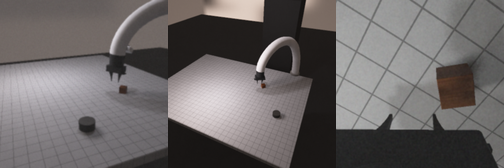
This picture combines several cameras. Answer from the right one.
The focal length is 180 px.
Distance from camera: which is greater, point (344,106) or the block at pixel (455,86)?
point (344,106)
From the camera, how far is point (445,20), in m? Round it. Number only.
0.16
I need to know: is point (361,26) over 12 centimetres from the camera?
yes
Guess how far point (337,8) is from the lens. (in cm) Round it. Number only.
16
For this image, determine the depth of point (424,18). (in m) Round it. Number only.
0.16
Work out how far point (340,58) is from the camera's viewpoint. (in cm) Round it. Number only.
18
